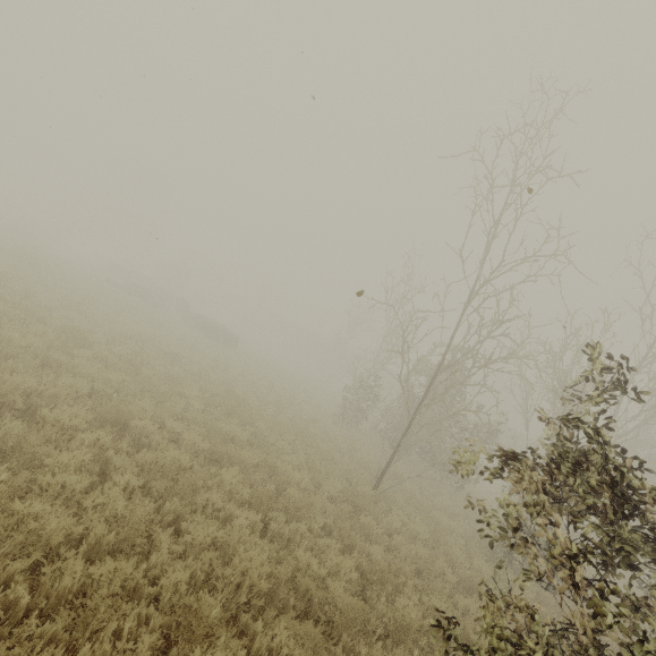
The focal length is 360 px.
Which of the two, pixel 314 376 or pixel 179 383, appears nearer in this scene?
pixel 179 383

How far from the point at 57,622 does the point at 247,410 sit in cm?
922

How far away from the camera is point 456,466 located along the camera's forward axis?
4.39m

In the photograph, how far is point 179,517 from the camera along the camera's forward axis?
586 centimetres

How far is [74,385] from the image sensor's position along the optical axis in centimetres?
768

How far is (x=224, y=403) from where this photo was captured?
41.7ft

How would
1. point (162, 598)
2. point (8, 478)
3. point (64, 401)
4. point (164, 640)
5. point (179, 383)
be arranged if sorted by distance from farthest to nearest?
point (179, 383) → point (64, 401) → point (8, 478) → point (162, 598) → point (164, 640)

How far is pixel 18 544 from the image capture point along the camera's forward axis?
12.6 feet

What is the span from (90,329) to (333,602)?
13079mm

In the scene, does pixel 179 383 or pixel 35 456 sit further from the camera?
pixel 179 383

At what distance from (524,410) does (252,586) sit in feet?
55.8

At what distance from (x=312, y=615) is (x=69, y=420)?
536cm

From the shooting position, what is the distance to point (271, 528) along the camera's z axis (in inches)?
274

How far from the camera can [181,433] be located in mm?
8452

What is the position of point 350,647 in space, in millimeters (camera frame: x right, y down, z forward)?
(316, 4546, 5066)

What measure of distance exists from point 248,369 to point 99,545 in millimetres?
16839

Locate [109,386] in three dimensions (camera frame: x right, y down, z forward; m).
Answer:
(-5.50, 1.50, 8.93)

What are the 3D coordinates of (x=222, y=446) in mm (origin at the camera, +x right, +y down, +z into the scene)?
(-2505, 2838, 8465)

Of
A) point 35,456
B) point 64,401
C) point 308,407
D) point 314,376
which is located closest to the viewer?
point 35,456

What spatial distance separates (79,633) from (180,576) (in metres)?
1.05

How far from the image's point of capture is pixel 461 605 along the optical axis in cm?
732

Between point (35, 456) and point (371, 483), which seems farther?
point (371, 483)
